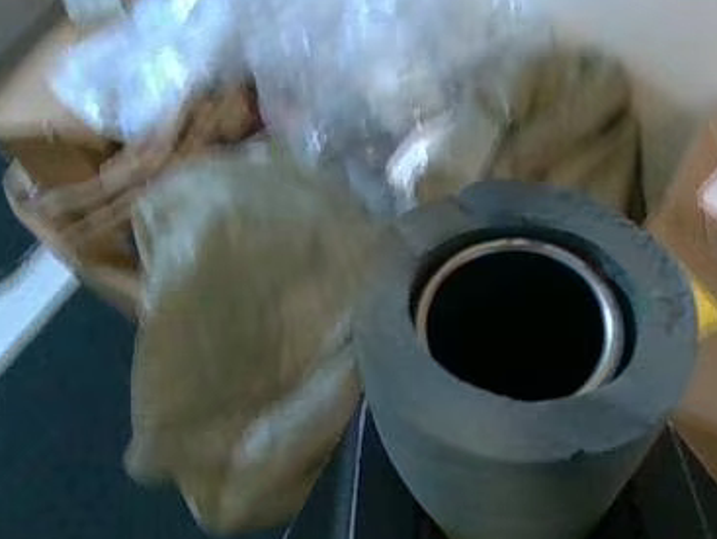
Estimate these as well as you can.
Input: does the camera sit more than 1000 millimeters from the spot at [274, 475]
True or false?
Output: False
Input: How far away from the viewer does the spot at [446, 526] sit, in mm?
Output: ~74 millimeters
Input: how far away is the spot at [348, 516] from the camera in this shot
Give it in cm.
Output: ~7.4 centimeters
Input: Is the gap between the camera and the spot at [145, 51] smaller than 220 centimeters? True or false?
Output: True
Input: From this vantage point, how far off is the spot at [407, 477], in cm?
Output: ~7.2 centimeters
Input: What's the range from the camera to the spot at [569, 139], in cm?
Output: ~71.2 centimeters
